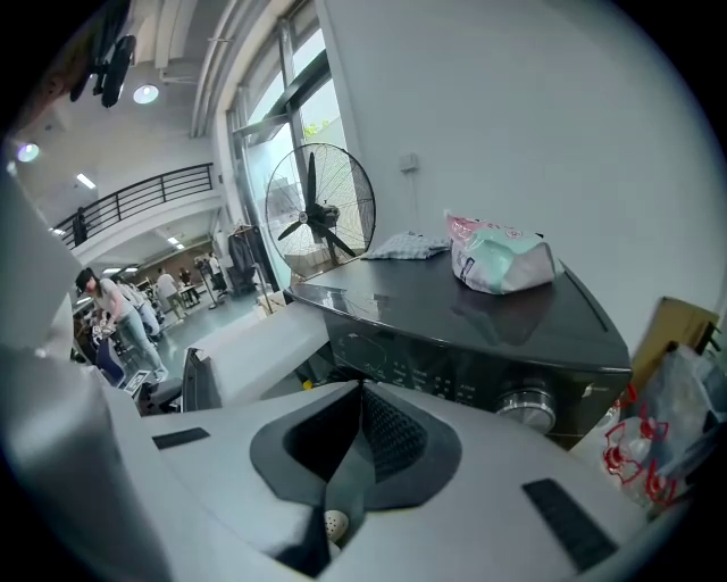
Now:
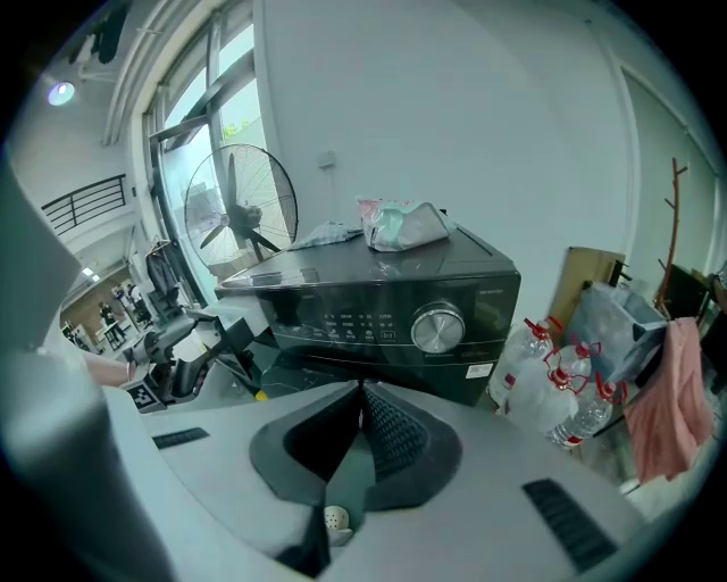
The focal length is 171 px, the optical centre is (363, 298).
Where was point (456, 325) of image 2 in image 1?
[545, 417]
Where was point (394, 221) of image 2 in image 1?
[502, 261]
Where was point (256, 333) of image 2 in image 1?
[316, 348]
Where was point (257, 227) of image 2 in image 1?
[333, 227]
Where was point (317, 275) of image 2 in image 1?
[393, 311]
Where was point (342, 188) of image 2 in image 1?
[424, 194]
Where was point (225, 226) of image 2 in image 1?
[303, 223]
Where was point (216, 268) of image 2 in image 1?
[291, 259]
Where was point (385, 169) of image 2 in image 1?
[473, 177]
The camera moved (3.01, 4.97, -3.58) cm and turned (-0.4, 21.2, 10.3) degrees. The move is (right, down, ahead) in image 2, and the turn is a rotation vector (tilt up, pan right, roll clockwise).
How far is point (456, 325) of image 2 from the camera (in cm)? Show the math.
Same point in image 1: (545, 417)
Lens distortion: too large to triangulate
Depth ~ 17.7 cm
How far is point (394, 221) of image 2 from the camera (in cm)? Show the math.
Same point in image 1: (502, 261)
Lens distortion: too large to triangulate
Depth ~ 25.1 cm
